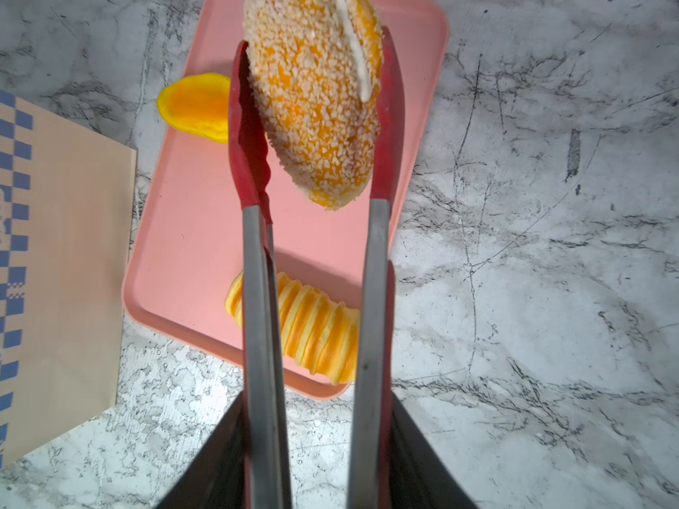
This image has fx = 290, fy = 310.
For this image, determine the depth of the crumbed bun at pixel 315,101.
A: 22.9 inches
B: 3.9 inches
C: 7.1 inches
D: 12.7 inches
B: 3.9 inches

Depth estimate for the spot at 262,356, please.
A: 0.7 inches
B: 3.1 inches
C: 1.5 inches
B: 3.1 inches

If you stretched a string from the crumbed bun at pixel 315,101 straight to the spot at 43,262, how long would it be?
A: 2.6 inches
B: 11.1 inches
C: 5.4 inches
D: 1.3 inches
B: 11.1 inches

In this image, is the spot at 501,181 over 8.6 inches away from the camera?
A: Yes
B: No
A: Yes

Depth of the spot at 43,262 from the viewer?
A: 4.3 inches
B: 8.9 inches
B: 8.9 inches

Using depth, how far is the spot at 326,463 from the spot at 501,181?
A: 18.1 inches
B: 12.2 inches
B: 12.2 inches

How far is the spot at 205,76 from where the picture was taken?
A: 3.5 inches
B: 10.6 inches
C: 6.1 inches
B: 10.6 inches

